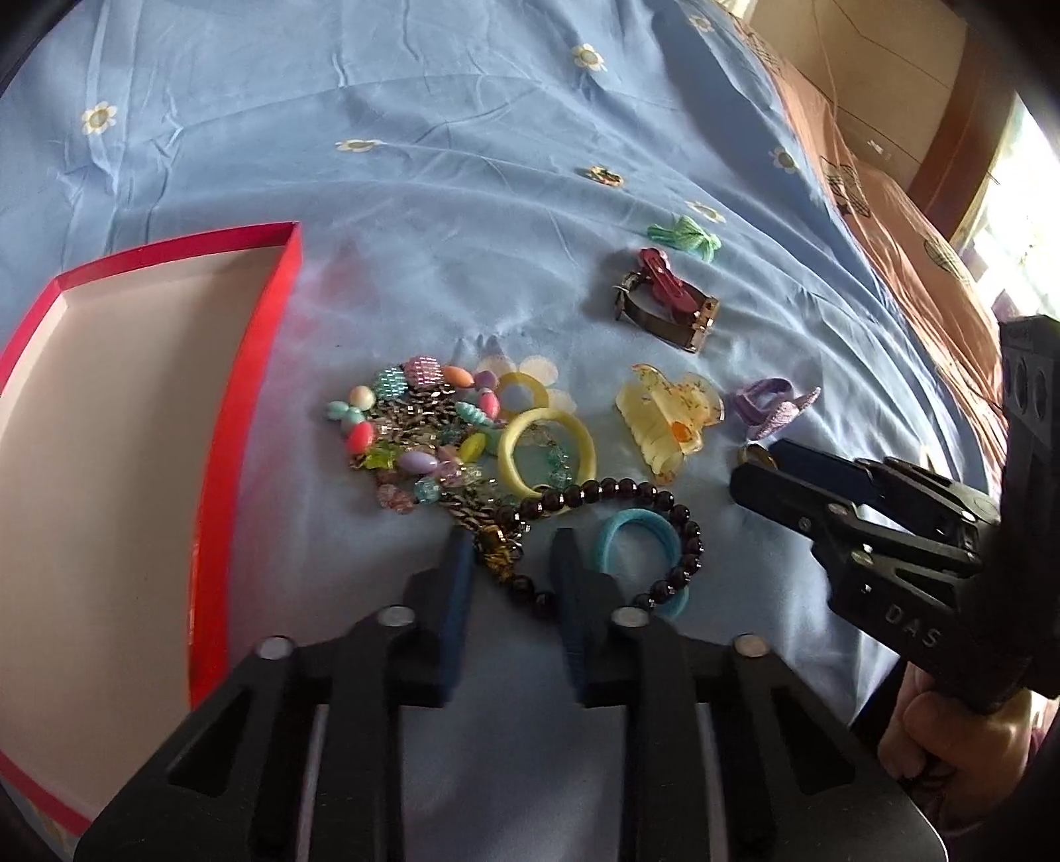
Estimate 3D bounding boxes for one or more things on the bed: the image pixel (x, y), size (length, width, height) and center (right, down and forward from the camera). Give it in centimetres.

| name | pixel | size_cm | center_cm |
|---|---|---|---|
| yellow hair claw clip | [666, 419] | [3.8, 3.7, 1.9] | [5.7, -0.5, 15.3] |

